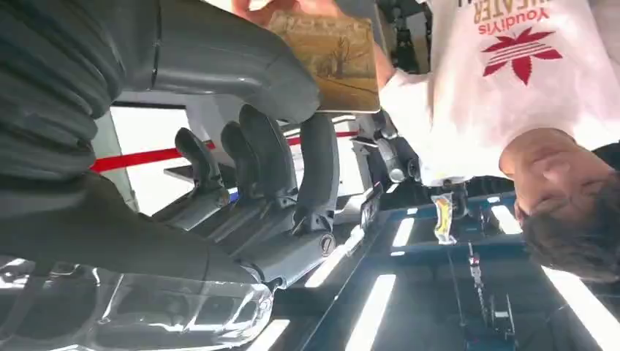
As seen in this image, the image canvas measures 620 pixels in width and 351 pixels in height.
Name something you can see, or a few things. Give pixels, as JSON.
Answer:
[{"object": "brown picture card", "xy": [333, 58]}]

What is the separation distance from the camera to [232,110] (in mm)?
1314

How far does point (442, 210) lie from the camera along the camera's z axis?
1.990 m

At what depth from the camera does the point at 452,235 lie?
2.068m

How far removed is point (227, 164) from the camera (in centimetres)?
128.9
